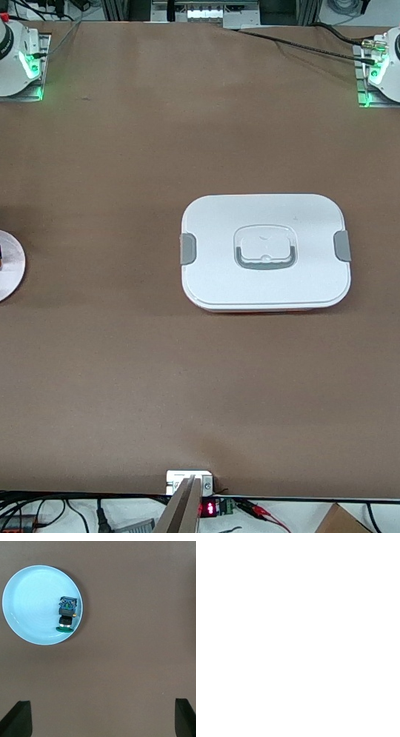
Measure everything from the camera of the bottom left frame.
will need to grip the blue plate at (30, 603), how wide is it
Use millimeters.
My estimate is 187 millimeters.
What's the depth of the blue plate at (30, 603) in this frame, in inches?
I'd say 22.6 inches.
